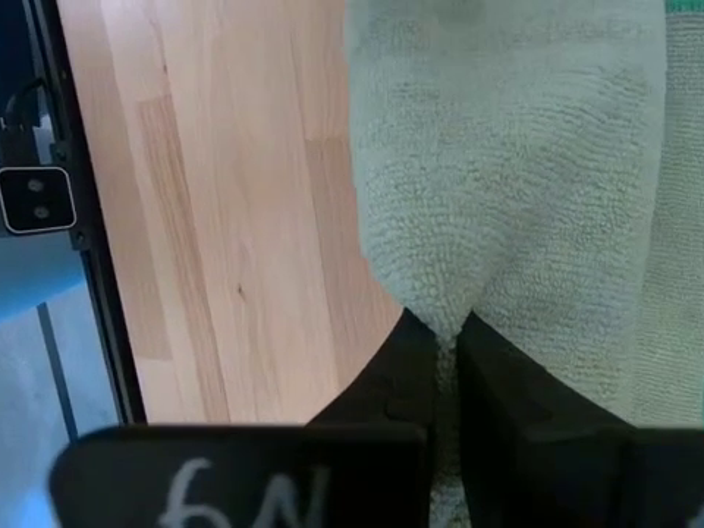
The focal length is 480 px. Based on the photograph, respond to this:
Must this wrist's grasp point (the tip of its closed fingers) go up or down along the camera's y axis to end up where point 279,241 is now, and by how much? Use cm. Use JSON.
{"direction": "up", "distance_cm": 3.2}

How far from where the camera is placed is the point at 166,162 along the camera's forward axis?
31.5 centimetres

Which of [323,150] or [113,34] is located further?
[113,34]

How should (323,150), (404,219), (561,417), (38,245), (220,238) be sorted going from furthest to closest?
(38,245) > (220,238) > (323,150) > (404,219) > (561,417)

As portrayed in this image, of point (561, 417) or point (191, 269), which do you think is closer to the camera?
point (561, 417)

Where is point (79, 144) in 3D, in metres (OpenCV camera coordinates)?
(-0.190, -0.084, 0.352)

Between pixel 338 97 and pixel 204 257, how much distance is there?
0.137 m

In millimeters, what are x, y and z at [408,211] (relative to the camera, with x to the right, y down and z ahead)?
(12, -10, 96)

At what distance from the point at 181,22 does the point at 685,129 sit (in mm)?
269

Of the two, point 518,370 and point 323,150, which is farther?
point 323,150

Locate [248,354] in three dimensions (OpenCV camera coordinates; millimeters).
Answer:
(-65, 58, 313)

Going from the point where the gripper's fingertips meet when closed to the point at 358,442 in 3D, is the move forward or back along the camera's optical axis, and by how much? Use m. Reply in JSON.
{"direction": "back", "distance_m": 0.071}

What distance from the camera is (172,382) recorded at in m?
0.355

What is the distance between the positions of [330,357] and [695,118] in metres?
0.210

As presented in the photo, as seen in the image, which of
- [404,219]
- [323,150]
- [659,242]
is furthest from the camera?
[323,150]

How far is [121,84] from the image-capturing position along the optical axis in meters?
0.321

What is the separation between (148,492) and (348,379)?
0.807 ft

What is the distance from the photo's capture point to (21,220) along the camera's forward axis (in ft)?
1.077

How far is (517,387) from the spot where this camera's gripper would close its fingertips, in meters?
0.038

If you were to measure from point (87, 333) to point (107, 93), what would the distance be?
18.5 centimetres

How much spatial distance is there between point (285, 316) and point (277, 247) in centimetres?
4.2

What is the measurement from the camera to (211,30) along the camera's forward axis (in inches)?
10.92

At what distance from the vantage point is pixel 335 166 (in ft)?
0.836

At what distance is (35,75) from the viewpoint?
0.354 meters

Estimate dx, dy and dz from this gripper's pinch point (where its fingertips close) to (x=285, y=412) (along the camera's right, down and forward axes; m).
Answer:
(-0.062, 0.075, 0.199)

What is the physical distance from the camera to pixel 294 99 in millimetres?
259

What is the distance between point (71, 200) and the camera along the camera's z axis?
349 millimetres
